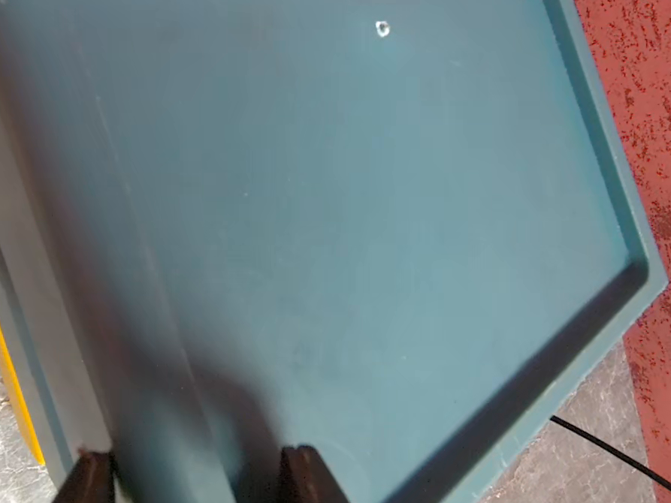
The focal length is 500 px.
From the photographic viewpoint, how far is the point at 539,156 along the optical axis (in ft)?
0.565

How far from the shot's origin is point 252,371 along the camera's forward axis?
0.097m

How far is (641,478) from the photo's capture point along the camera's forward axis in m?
0.687

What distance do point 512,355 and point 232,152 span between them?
96mm

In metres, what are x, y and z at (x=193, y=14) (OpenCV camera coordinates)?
(-0.028, -0.044, 0.093)

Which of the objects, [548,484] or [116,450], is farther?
[548,484]

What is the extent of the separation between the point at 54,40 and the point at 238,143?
0.129ft

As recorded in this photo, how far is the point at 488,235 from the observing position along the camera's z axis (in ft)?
0.497

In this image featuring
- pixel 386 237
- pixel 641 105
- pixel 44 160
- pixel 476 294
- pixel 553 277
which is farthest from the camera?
pixel 641 105

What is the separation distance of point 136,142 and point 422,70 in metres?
0.084

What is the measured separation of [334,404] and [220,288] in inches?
1.36

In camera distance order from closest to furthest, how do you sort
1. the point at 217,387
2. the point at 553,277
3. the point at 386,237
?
the point at 217,387
the point at 386,237
the point at 553,277

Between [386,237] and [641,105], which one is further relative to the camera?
[641,105]

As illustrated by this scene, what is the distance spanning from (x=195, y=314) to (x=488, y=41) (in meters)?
0.120

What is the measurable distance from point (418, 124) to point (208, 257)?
0.230 feet

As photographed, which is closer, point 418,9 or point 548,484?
point 418,9

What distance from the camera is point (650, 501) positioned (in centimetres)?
69.6

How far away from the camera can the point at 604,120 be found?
19.2 centimetres

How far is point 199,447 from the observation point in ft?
0.269

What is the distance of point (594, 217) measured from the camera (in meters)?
0.189

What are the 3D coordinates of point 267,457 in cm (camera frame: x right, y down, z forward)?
(-1.4, 3.5, 9.8)

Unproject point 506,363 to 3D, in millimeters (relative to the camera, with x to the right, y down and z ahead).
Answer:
(41, 26, 152)

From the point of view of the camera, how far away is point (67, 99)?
0.071 metres
